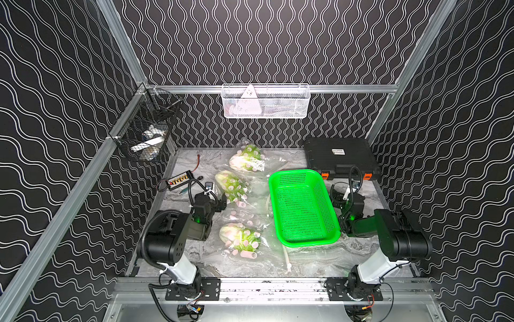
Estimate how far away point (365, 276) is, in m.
0.63
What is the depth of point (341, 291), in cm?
74.6
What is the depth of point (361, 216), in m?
0.76
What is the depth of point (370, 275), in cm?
60.4
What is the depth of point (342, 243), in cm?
87.2
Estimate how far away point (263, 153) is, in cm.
110.2
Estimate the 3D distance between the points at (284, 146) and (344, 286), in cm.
79.6
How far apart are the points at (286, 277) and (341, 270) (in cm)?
22.8
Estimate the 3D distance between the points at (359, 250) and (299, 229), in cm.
26.6
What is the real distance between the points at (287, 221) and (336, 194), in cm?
25.2
